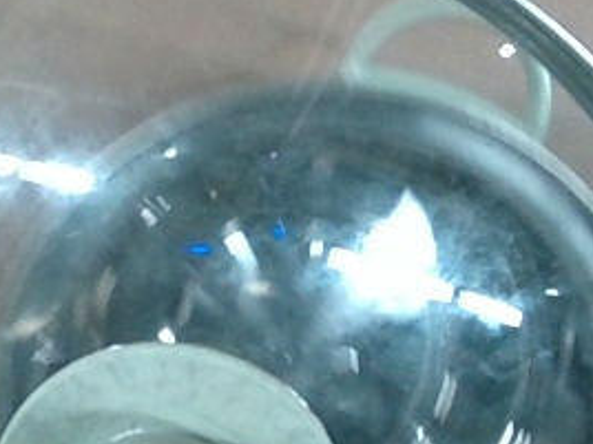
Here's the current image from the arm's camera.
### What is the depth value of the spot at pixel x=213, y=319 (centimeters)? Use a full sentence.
The spot at pixel x=213, y=319 lies at roughly 24.7 centimeters from the camera.

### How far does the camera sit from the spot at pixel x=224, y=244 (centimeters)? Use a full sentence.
The spot at pixel x=224, y=244 sits 24.3 centimeters from the camera.

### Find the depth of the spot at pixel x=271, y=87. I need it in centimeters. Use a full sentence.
In camera coordinates, the spot at pixel x=271, y=87 has a depth of 23.2 centimeters.

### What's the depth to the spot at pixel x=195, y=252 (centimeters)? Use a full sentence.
From where the picture was taken, the spot at pixel x=195, y=252 is about 24.2 centimeters away.

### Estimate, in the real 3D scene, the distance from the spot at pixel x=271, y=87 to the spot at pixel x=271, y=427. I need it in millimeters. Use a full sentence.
The spot at pixel x=271, y=87 and the spot at pixel x=271, y=427 are 102 millimeters apart.

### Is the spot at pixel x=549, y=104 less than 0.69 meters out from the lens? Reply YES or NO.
YES

